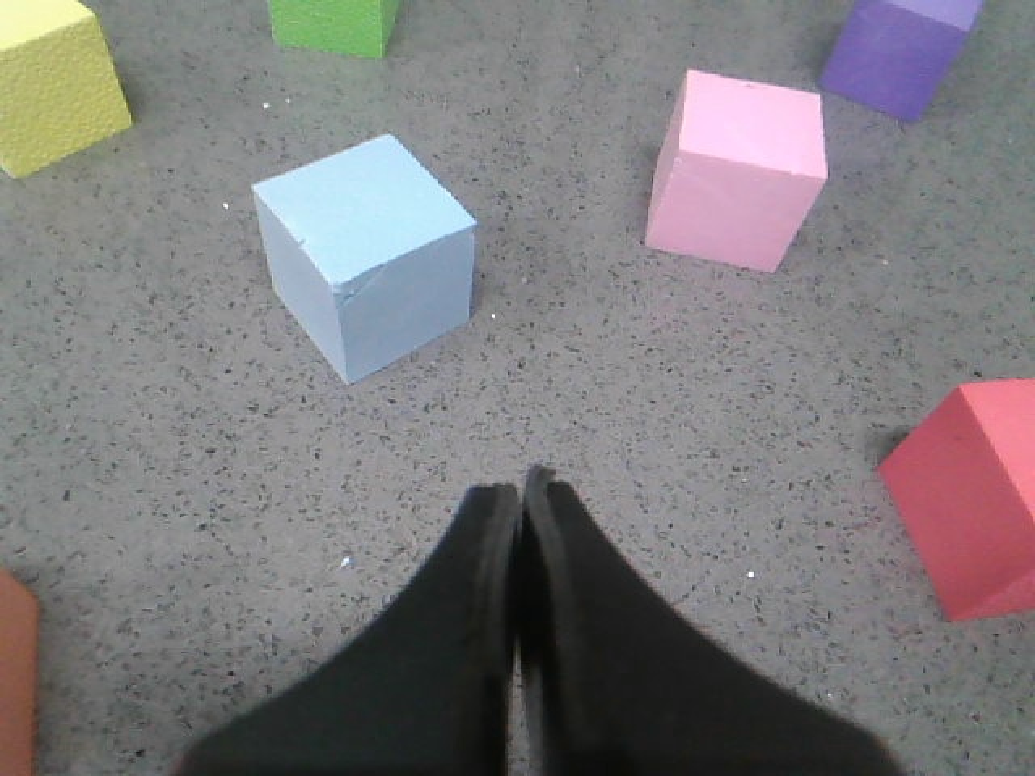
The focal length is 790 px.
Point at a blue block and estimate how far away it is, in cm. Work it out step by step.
Pixel: (367, 241)
Edges: (327, 159), (419, 344)
Size in the image = √((419 - 327)² + (344 - 159)²) = 207 px
Actual size ≈ 8.0 cm
Distance from the camera = focal length · actual size / size in the image = 790 · 8.0 / 207 = 30.5 cm
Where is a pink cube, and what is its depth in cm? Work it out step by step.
Pixel: (741, 160)
Edges: (723, 261), (759, 83)
Size in the image = √((759 - 723)² + (261 - 83)²) = 182 px
Actual size ≈ 8.1 cm
Distance from the camera = focal length · actual size / size in the image = 790 · 8.1 / 182 = 35.2 cm
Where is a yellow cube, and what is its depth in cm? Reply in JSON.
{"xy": [62, 104], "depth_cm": 35.7}
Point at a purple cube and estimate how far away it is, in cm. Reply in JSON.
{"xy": [896, 49], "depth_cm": 43.6}
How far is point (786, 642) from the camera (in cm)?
27.1
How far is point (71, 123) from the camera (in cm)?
36.5
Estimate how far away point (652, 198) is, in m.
0.385
